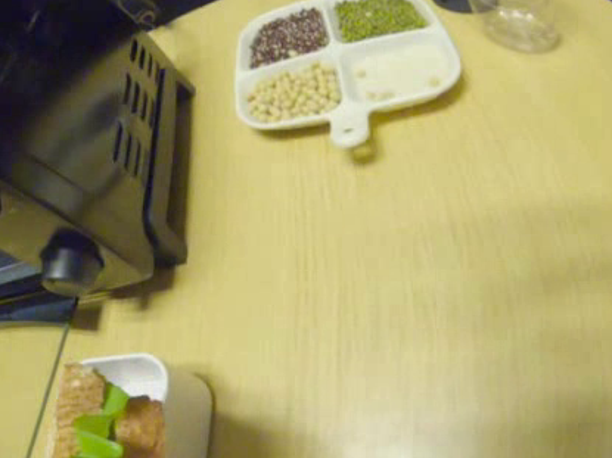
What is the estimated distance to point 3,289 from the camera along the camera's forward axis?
280 mm

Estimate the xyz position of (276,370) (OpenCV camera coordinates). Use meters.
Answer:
(-0.012, 0.078, 0.226)

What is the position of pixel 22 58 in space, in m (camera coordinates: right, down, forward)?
(-0.131, -0.107, 0.199)

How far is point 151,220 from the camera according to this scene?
0.258m

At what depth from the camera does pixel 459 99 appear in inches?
10.88

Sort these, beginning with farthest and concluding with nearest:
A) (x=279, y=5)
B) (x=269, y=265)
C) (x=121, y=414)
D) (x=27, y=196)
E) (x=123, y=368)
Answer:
(x=279, y=5)
(x=269, y=265)
(x=123, y=368)
(x=27, y=196)
(x=121, y=414)

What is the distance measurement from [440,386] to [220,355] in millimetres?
119

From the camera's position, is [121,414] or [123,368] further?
[123,368]

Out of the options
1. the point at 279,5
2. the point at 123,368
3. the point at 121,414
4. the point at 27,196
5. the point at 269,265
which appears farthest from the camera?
the point at 279,5

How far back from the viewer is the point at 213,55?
1.332 ft

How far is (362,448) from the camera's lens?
0.622ft

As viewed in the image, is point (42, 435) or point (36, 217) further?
point (42, 435)

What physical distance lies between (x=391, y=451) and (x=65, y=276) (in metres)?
0.185

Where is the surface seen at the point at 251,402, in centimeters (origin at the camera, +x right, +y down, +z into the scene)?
(-2.3, 9.6, 22.0)

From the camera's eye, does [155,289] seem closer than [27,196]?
No

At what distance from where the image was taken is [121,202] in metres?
0.239

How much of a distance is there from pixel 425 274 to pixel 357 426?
0.085 m

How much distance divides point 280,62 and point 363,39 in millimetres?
66

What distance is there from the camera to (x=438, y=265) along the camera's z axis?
0.747ft

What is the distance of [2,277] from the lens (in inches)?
11.01

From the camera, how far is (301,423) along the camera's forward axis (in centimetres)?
20.6

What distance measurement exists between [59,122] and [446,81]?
0.730 ft

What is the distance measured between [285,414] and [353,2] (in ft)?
1.082
